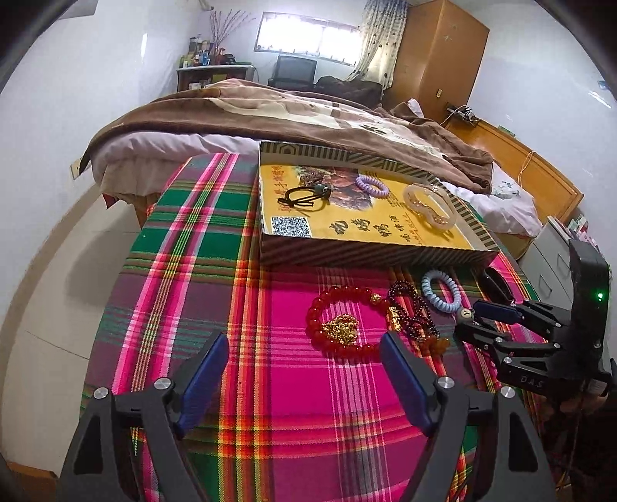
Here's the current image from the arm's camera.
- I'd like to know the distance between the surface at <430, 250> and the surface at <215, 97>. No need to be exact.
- 99 cm.
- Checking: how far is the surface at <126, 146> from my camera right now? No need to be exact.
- 41 cm.
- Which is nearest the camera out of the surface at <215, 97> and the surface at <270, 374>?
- The surface at <270, 374>.
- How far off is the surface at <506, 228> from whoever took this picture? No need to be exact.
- 72 cm.
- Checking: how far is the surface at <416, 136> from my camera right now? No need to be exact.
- 128 cm.
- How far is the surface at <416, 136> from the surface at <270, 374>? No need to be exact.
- 167 cm.
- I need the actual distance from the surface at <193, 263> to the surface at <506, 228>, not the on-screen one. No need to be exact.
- 109 cm.
